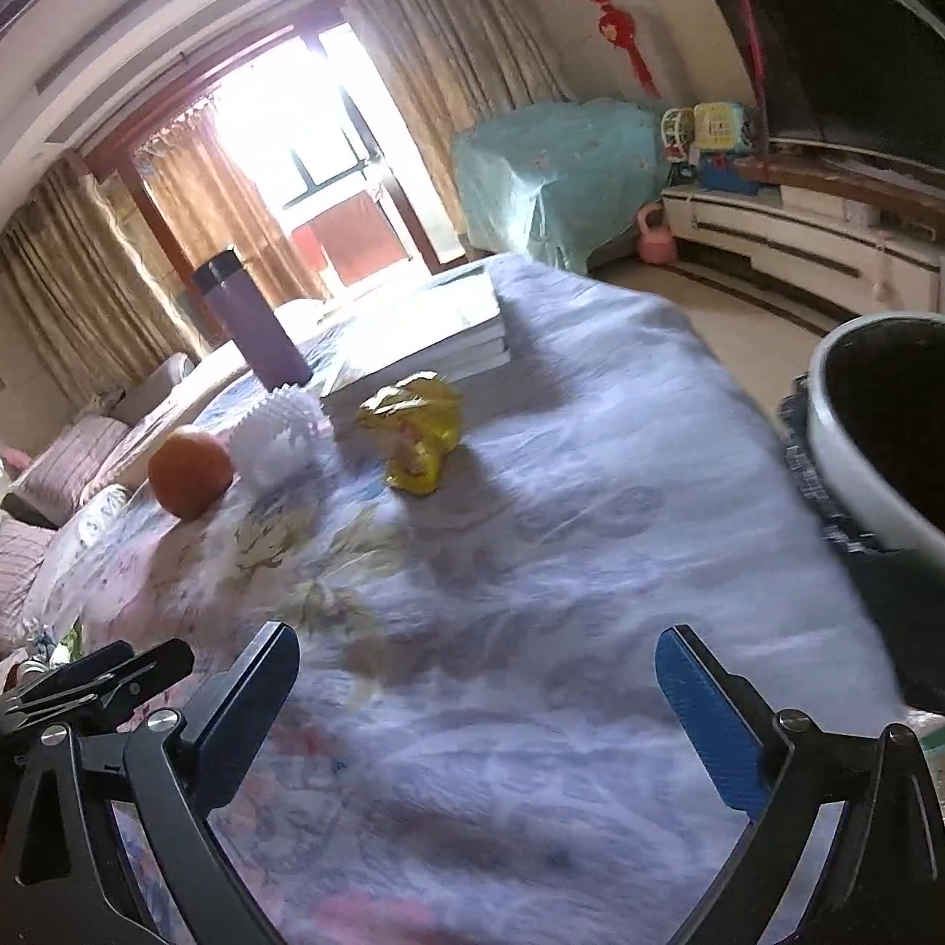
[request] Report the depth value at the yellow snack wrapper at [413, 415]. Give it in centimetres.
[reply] 22.8 centimetres
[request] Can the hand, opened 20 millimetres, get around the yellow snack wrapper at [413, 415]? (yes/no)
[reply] no
